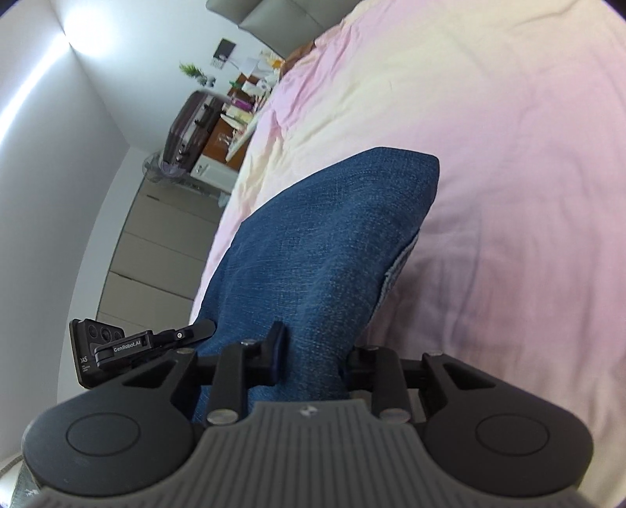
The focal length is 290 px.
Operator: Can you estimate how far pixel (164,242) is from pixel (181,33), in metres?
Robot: approx 2.14 m
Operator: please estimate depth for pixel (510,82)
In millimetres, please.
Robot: It's 180 mm away.
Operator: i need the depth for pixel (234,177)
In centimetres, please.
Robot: Roughly 185 cm from the viewpoint.
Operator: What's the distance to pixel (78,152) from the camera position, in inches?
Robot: That's 72 in.
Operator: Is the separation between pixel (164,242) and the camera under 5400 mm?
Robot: yes
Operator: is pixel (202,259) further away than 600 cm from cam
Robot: no
